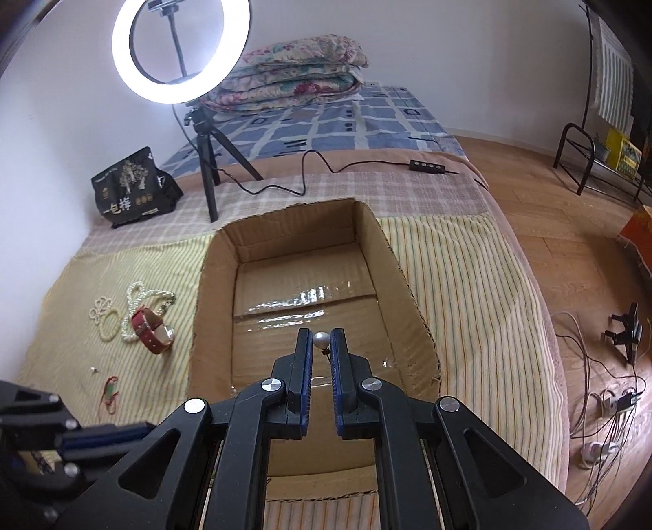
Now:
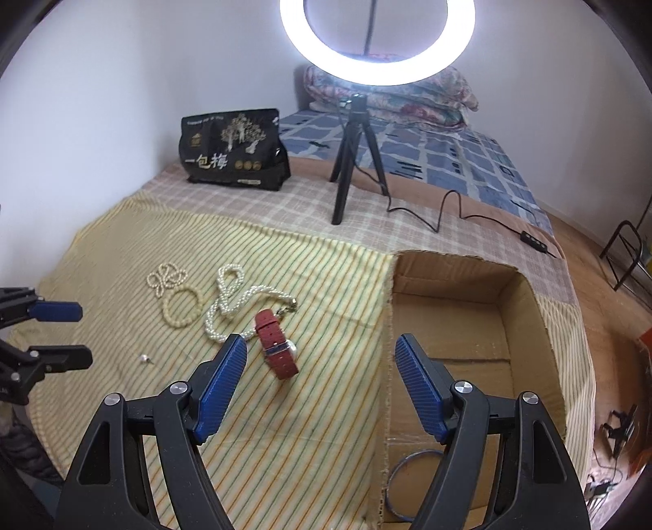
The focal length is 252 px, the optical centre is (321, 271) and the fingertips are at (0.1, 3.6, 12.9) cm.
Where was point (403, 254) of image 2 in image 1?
[225, 228]
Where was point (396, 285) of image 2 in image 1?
[239, 256]
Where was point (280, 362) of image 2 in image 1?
[151, 344]
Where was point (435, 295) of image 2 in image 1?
[283, 253]
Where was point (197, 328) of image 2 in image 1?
[119, 336]
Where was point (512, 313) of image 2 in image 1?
[366, 245]
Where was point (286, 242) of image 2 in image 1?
[171, 251]
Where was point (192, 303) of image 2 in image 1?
[116, 320]
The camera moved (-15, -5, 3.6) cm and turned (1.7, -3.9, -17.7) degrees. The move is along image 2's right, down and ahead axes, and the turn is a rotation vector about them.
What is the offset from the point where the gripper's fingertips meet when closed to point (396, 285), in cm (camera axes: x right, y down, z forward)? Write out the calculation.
Same point in image 1: (239, 256)
Lens distortion: small
Corrected for the turn = (239, 256) rotated by (-1.7, 3.9, 17.7) degrees = (265, 242)
Parallax in x = 265 - 396 = -131 px
Pixels from centre = 265 - 321 = -56 px
Depth = (focal length * move right - pixels from centre * move ahead) / parallax = (252 * (-15) - (-56) * 3.6) / (-131) = (-3780 - (-201.6)) / (-131) = -3578.4 / (-131) = 27.3 cm
Right of the camera ≈ 8.4 cm
Down from the camera ≈ 1.5 cm
Offset = (right, down, depth) - fingertips = (8.4, 1.5, 27.3) - (0.1, 3.6, 12.9) = (8.3, -2.1, 14.4) cm
Would closing now pinch that exact spot? no
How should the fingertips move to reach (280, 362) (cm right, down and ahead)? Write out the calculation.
Same point in image 1: (151, 344)
Lens distortion: too large to triangulate
Estimated depth ≈ 18.6 cm
Right of the camera ≈ -3.2 cm
Down from the camera ≈ 7.2 cm
Offset = (right, down, depth) - fingertips = (-3.2, 7.2, 18.6) - (0.1, 3.6, 12.9) = (-3.3, 3.6, 5.7) cm
Would closing now pinch that exact spot? no
